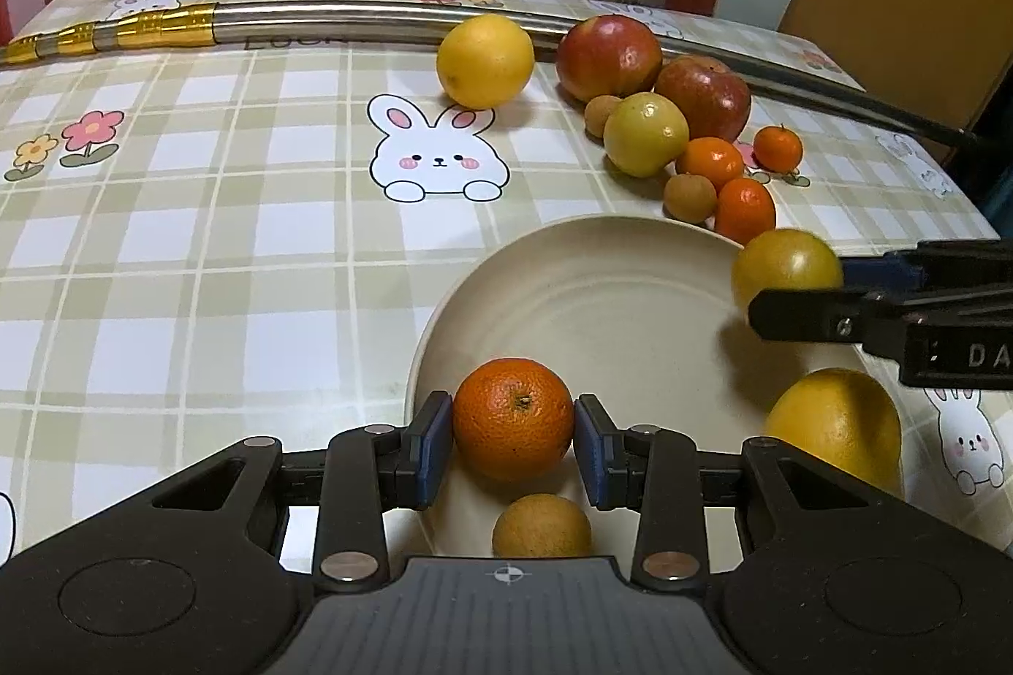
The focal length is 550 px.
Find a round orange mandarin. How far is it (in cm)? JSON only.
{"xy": [514, 420], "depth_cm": 14.3}
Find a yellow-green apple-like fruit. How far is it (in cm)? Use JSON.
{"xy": [645, 135], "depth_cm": 27.4}
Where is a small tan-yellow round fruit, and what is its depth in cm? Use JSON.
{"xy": [541, 526], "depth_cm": 13.8}
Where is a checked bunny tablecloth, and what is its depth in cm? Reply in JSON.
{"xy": [156, 235], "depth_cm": 20.8}
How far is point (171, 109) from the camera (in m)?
0.265
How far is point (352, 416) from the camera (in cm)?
17.9
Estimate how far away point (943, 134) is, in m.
0.499
